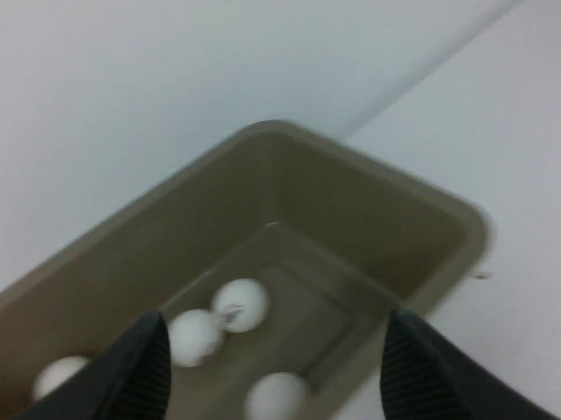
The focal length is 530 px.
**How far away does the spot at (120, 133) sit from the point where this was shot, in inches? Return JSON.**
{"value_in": 14.5}

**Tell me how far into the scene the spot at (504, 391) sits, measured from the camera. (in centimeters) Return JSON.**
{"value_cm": 8.4}

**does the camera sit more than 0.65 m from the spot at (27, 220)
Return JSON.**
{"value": false}

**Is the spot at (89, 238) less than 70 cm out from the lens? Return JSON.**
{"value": true}

